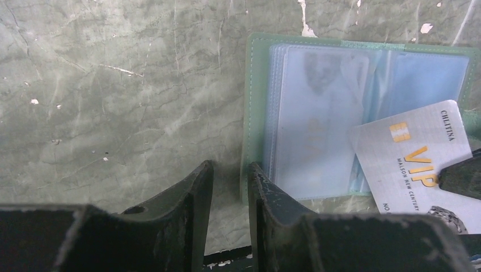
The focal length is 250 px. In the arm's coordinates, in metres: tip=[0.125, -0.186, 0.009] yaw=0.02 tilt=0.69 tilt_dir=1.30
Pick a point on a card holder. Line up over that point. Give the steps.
Card holder: at (257, 85)
Going straight down, the gripper lands at: (228, 163)
Gap right in the picture ≈ 0.017 m
Gap up in the picture ≈ 0.048 m
Picture right, in the arm's axes = (cos(yaw), sin(yaw)) = (cos(0.02), sin(0.02)) = (1.000, 0.020)
Picture up, in the arm's axes = (-sin(yaw), cos(yaw)) = (-0.020, 1.000)
Move = gap right · picture right + gap up · picture up = 0.017 · (1.000, 0.020) + 0.048 · (-0.020, 1.000) = (0.016, 0.048) m
New position = tip + move = (0.125, -0.186) + (0.016, 0.048) = (0.141, -0.138) m
Distance to move = √(0.016² + 0.048²) = 0.051 m
Lined up before moving (within 0.02 m)? 0.051 ≥ 0.02, so no
